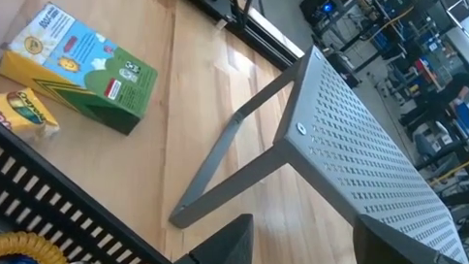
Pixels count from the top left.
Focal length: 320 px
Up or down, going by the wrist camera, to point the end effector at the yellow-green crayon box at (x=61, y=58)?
Up.
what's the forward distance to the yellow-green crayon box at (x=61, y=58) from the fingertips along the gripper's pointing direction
15.4 cm or so.
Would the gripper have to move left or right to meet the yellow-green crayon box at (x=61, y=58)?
I'm going with left.
